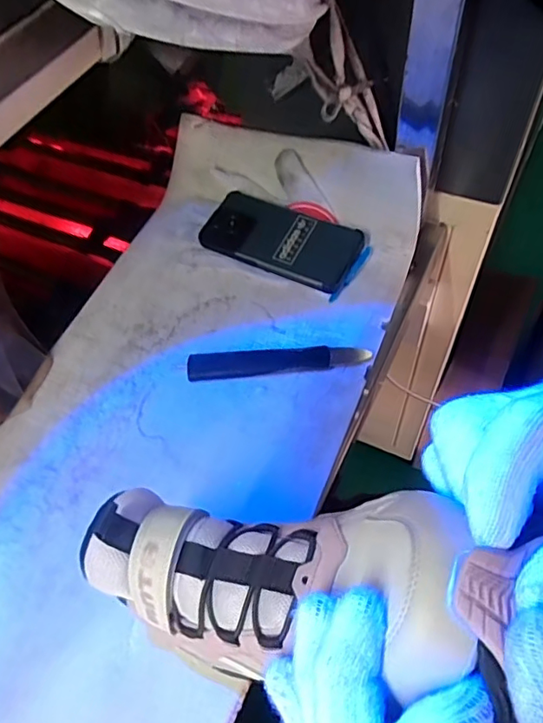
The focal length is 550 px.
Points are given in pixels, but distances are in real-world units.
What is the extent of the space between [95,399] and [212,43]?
0.314m

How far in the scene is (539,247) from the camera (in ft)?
3.657

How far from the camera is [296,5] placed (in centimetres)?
35.6

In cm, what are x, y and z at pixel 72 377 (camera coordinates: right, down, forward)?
(-19.1, 1.5, 52.5)

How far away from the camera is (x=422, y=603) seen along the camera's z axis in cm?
18.5

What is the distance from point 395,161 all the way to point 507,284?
2.562ft

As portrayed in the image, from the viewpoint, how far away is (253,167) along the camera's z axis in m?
0.618

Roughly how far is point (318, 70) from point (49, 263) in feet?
1.312

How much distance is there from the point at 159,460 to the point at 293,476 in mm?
117

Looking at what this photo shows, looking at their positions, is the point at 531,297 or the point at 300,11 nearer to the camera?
the point at 300,11

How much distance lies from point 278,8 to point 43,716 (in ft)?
1.646

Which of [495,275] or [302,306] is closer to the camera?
[302,306]

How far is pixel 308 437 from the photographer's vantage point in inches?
18.94

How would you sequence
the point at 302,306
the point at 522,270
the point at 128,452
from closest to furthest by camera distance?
1. the point at 128,452
2. the point at 302,306
3. the point at 522,270

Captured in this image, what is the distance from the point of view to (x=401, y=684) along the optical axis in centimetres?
18.8

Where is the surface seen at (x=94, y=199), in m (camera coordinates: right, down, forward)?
(-0.242, -0.222, 0.752)

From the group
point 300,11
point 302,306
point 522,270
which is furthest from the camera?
point 522,270

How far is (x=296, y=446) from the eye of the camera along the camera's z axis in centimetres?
47.7

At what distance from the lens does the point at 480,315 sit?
1.278 m

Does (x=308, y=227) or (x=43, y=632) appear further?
(x=308, y=227)

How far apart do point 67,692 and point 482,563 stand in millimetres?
345

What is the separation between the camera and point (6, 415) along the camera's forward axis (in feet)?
1.656

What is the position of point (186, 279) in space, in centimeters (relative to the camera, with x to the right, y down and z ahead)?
(-9.1, -8.7, 58.2)
